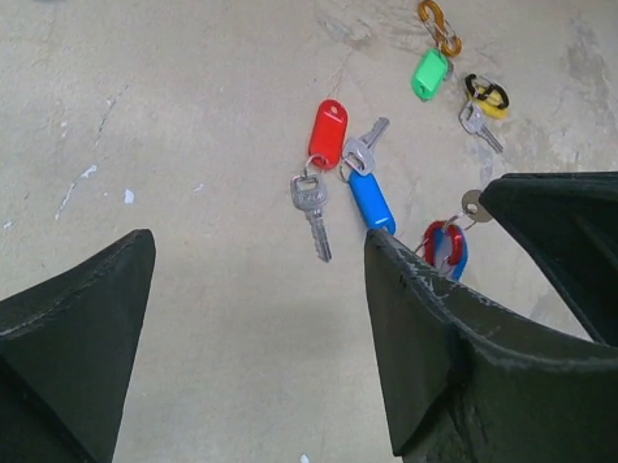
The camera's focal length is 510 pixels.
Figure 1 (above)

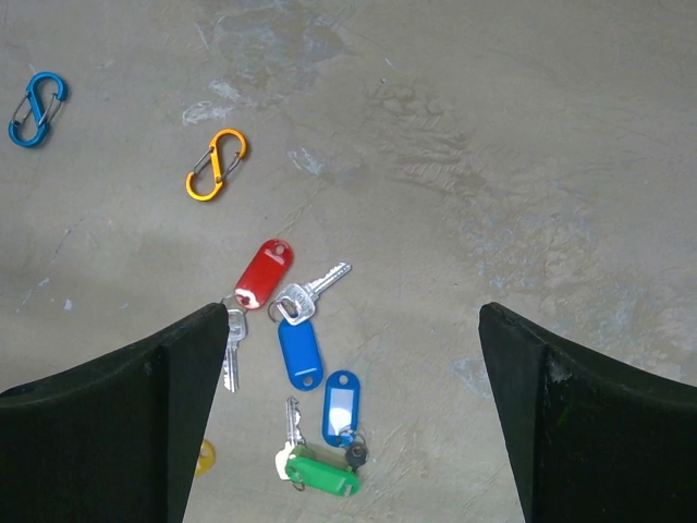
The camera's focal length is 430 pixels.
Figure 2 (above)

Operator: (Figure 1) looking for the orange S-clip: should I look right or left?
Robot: Right
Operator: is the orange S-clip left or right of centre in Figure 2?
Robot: Left
